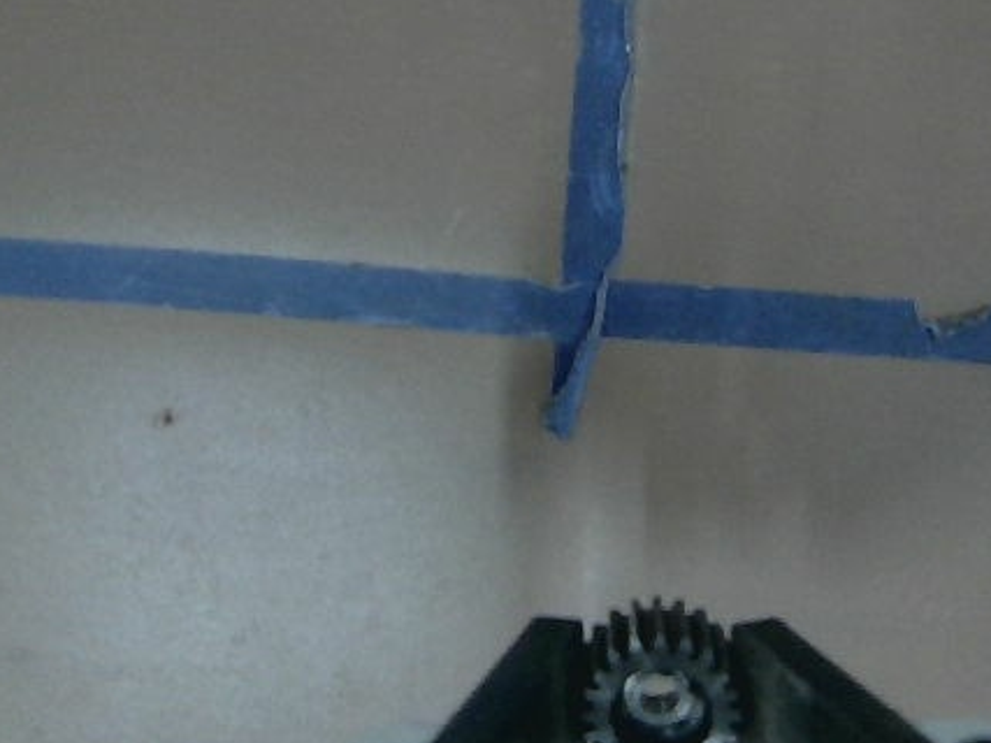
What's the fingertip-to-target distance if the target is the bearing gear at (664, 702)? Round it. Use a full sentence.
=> Right now, the bearing gear at (664, 702) is 0.02 m from the gripper tips.
